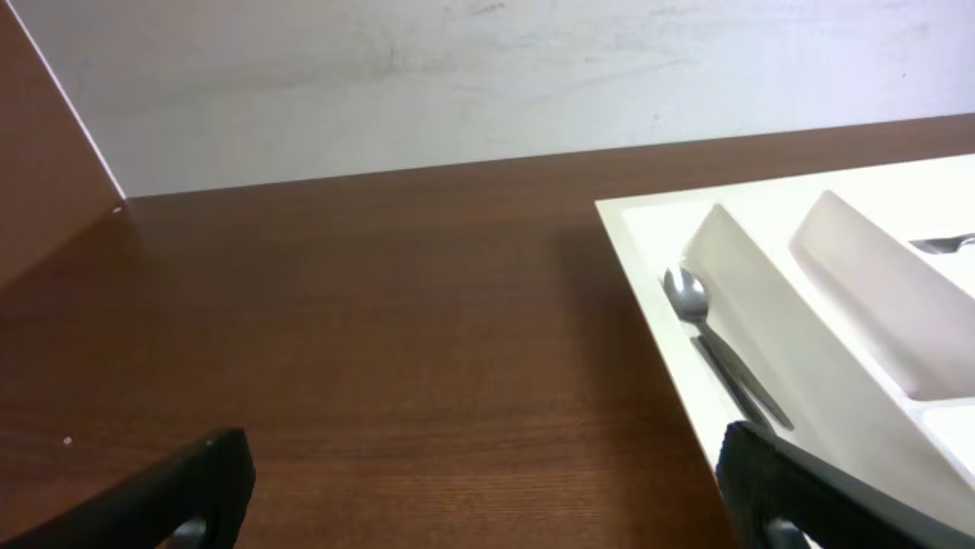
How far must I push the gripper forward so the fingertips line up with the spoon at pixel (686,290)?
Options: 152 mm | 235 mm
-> 235 mm
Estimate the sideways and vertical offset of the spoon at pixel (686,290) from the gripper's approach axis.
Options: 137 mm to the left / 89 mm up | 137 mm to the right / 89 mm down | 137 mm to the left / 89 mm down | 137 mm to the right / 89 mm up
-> 137 mm to the right / 89 mm down
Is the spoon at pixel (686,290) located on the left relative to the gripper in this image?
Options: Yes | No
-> No
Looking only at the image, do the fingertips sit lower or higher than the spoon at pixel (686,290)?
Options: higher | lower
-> lower
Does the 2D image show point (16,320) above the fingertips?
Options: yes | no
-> yes
